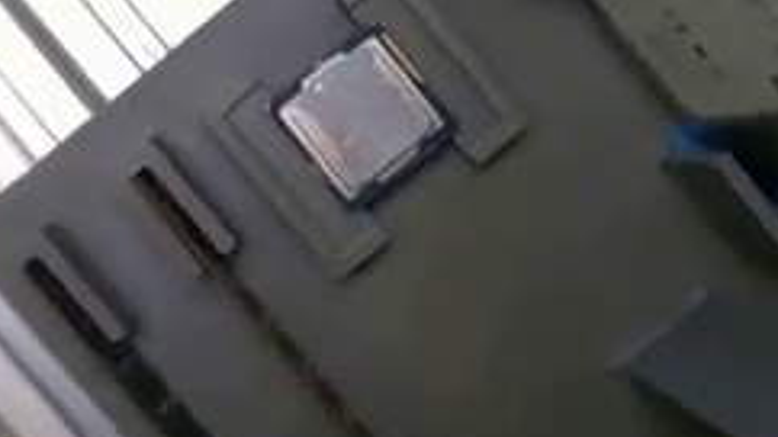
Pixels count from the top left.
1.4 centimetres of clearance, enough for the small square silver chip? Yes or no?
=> No
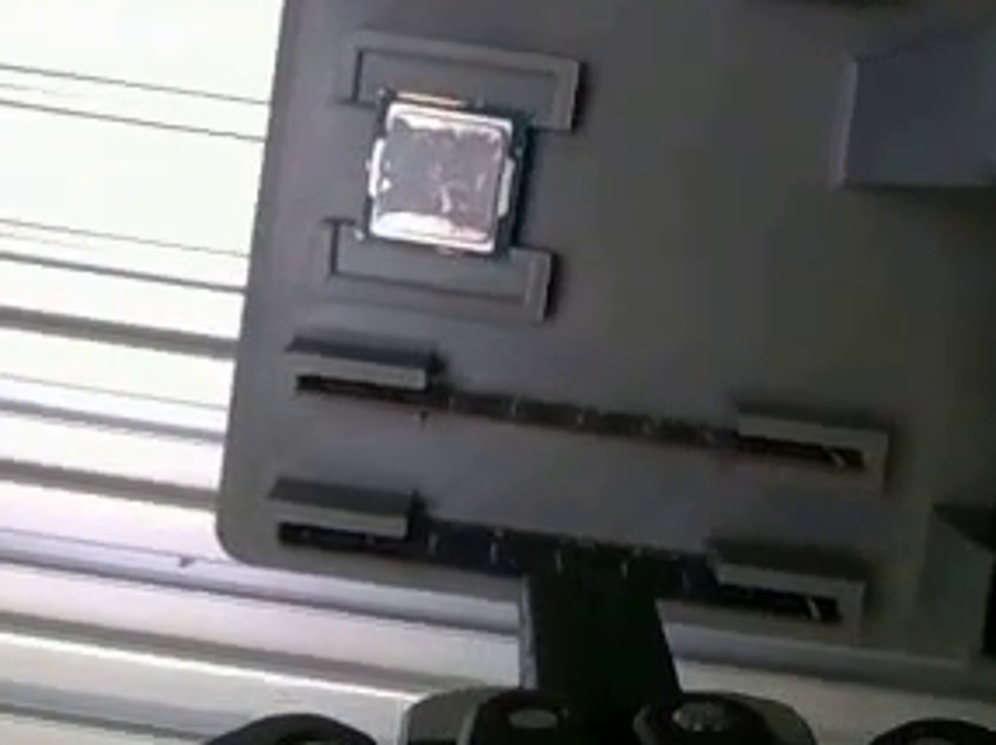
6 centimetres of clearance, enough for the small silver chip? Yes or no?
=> Yes
